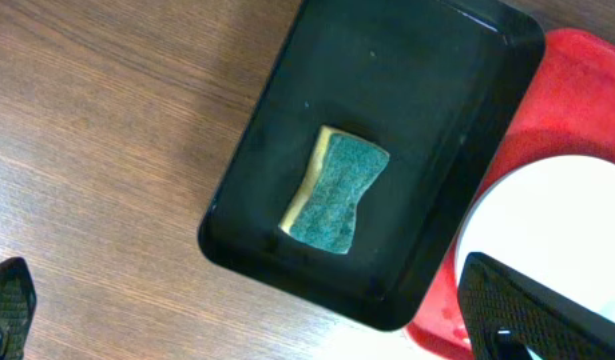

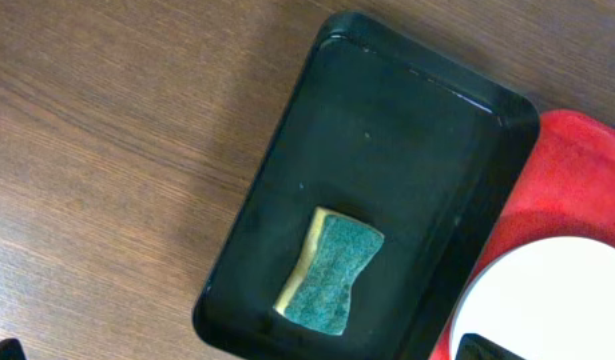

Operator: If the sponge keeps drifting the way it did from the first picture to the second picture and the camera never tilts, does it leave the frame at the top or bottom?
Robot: bottom
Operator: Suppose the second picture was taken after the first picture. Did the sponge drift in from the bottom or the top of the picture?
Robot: the top
